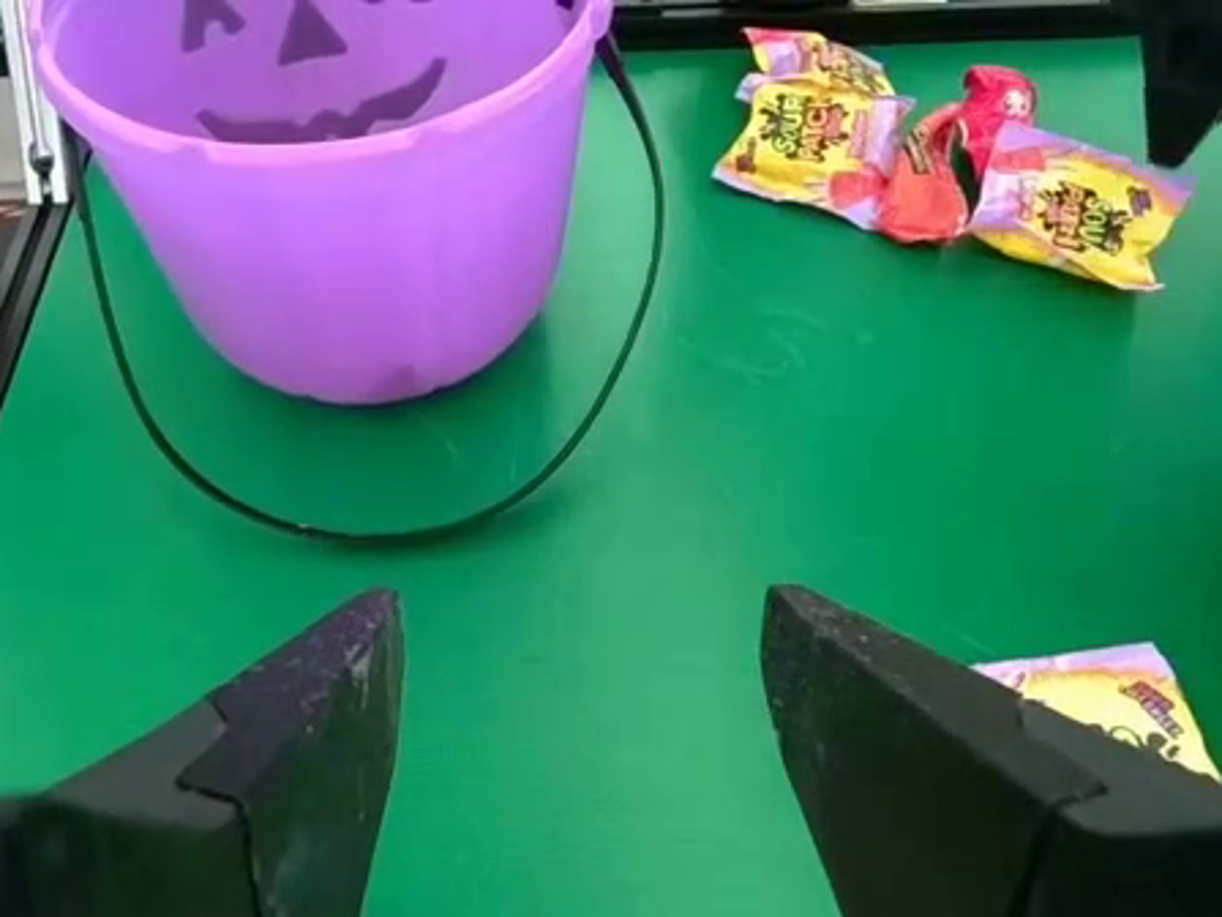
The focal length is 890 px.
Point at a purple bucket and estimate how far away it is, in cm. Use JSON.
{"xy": [375, 195], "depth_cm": 23.1}
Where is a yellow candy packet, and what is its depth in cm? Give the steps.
Position in the image: (811, 151)
Opposite edges: (749, 122), (890, 165)
Apparent size = sqrt((890 - 749)**2 + (165 - 122)**2) = 147 px
Real size ~ 6.6 cm
Distance from the camera = focal length * real size / apparent size = 890 * 6.6 / 147 = 40.0 cm
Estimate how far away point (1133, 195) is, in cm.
37.5
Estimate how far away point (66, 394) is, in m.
0.35
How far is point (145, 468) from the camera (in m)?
0.33
